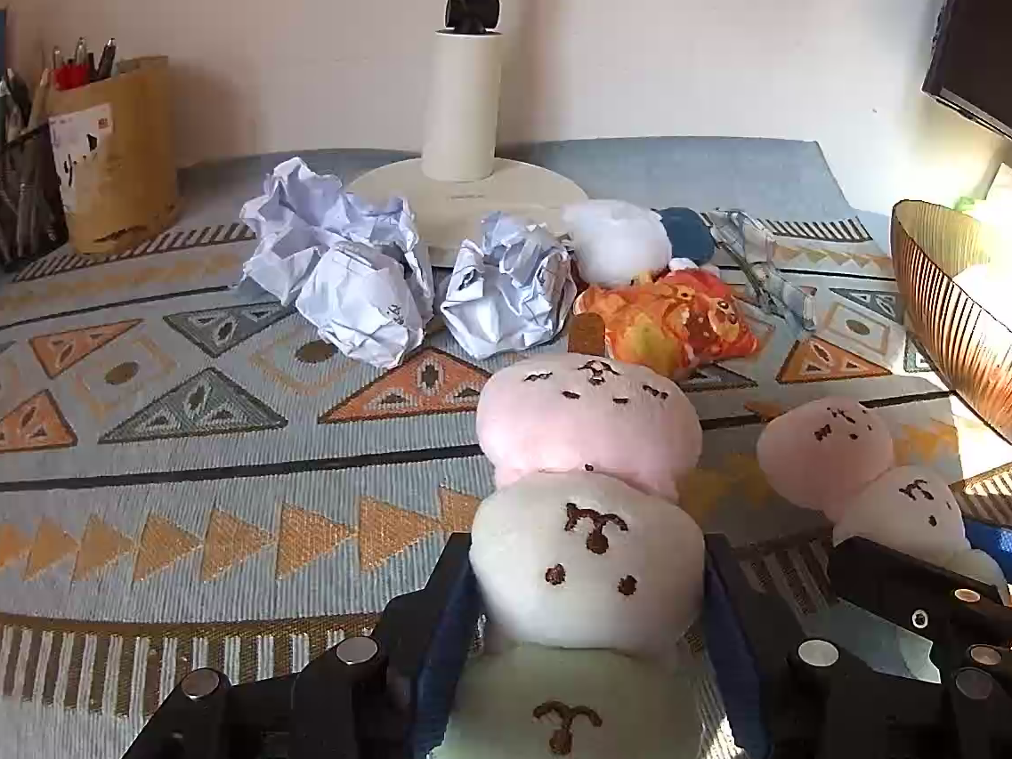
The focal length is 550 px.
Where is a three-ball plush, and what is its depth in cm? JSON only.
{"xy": [585, 578], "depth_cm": 9.4}
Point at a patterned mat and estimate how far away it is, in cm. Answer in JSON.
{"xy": [144, 436], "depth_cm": 16.0}
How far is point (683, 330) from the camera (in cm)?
22.1
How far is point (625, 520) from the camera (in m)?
0.102
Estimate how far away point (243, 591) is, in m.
0.130
